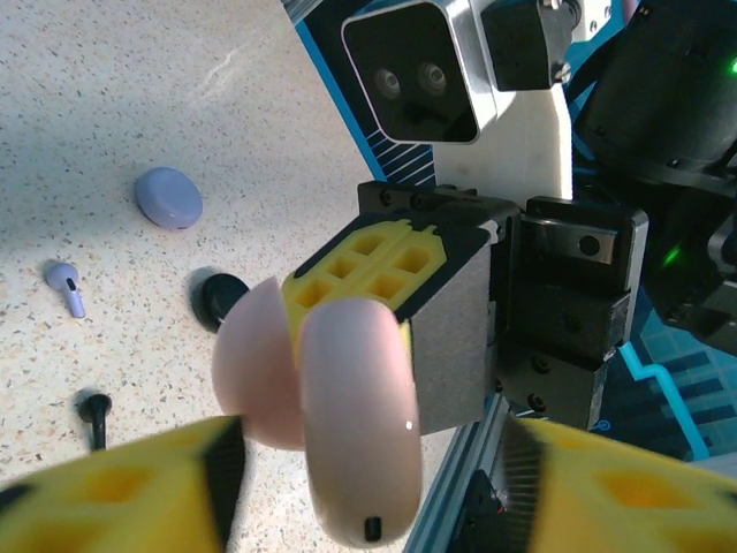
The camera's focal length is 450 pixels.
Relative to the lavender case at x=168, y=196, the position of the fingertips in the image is lower.
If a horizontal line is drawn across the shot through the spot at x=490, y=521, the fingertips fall above it.
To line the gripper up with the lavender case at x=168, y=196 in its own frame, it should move 15.2 centimetres to the left and 2.4 centimetres down.
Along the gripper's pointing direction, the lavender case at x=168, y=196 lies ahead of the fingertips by 24.7 centimetres.
